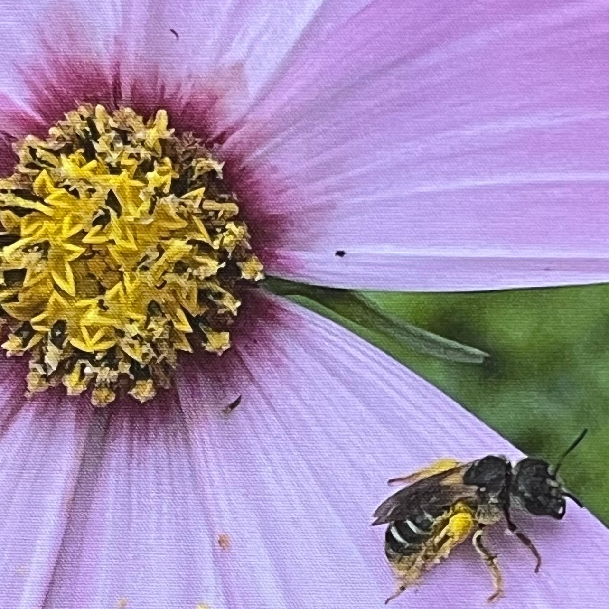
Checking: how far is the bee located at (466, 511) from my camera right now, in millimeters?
Approximately 75 mm
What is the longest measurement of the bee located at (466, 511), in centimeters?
Approximately 1.1 cm
